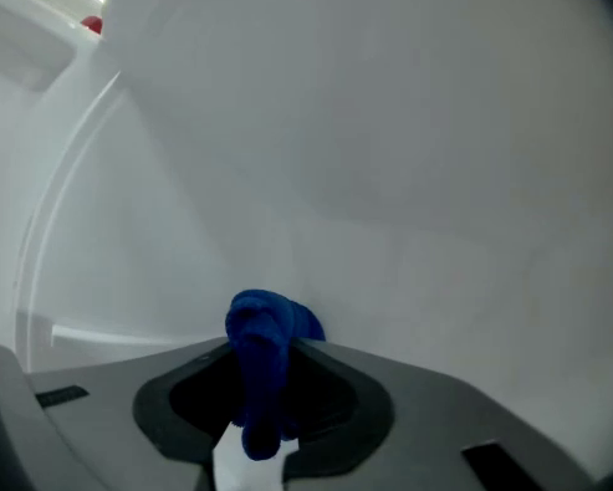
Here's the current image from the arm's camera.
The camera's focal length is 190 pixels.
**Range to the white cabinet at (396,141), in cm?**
~13.0 cm

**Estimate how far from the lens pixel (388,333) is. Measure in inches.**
~4.4 in

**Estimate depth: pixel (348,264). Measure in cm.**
~13.5 cm

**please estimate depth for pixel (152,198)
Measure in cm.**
~8.6 cm

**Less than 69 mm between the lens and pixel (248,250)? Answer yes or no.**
no

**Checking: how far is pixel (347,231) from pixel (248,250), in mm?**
~77 mm

